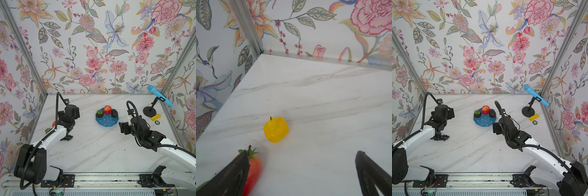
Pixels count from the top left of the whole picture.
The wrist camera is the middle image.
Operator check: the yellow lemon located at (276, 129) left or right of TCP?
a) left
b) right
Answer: a
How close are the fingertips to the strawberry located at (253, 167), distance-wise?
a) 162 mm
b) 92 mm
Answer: a
